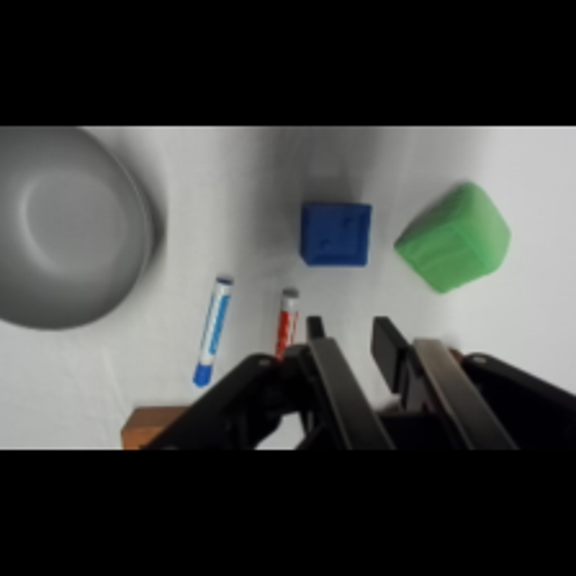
Q1. Looking through the back of a transparency of this image, is the green wedge on the right or left of the cube at 335,235?
A1. left

Q2. Compared with the left side of the image, does the right side show less or more of the green wedge?
A2. more

